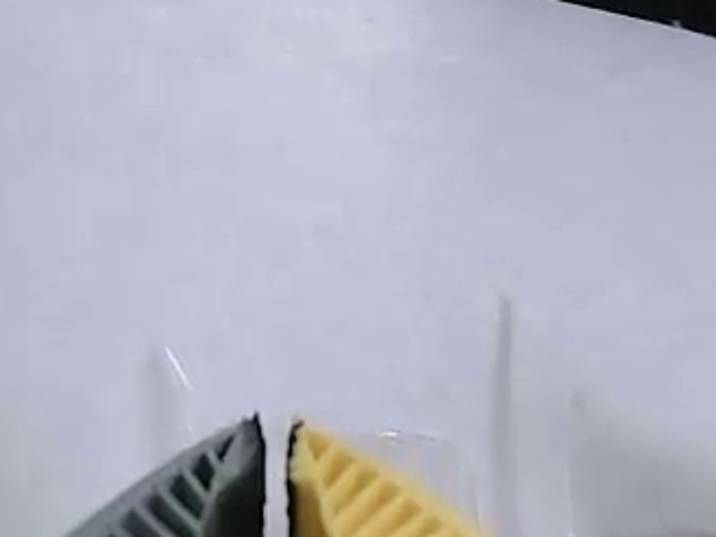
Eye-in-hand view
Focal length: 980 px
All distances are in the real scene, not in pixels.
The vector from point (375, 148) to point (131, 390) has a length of 13.2 cm.
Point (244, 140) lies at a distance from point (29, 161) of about 7.4 cm.
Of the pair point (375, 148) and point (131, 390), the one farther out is point (375, 148).
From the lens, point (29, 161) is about 32.6 cm away.
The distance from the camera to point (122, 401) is 27.1 cm.
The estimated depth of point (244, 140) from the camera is 34.9 cm.
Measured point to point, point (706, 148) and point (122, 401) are 24.2 cm apart.
